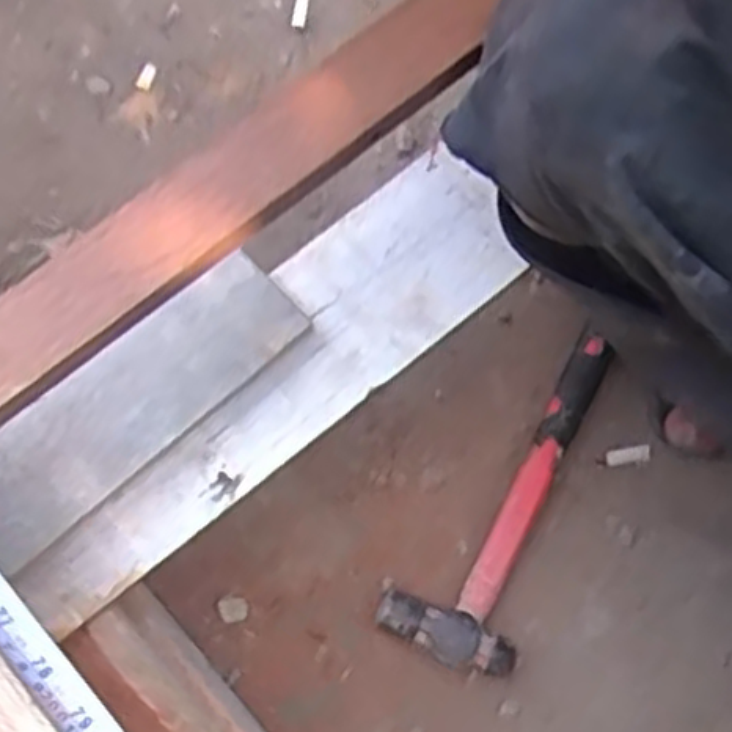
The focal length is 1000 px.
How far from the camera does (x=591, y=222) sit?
1.304ft

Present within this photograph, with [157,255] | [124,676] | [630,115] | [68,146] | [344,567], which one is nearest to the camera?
[630,115]

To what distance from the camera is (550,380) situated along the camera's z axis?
2.321ft

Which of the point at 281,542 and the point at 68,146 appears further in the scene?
the point at 68,146

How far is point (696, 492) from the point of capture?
0.690 meters

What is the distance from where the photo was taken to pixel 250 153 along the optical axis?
414mm

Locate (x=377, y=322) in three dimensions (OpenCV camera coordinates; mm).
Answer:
(7, -22, 568)

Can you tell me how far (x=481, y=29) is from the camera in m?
0.423

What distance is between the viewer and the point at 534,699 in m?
0.650

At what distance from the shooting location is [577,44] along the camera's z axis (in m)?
0.351

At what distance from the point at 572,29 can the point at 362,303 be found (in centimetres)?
24.2

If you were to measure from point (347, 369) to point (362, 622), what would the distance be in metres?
0.199

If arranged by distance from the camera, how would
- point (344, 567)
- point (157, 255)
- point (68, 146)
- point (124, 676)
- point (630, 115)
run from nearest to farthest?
point (630, 115)
point (157, 255)
point (124, 676)
point (344, 567)
point (68, 146)

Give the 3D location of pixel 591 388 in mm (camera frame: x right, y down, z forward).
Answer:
(154, 17, 684)

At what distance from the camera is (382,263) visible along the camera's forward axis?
575mm

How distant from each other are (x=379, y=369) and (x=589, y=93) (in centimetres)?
24.0

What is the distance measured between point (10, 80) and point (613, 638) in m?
0.581

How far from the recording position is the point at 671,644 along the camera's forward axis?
66.5 cm

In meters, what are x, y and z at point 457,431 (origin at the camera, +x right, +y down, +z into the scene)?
(0.065, 0.048, 0.703)

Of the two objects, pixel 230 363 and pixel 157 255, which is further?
pixel 230 363

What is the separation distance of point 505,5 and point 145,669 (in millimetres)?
365

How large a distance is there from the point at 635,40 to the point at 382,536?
0.408 metres

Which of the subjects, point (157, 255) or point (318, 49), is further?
point (318, 49)
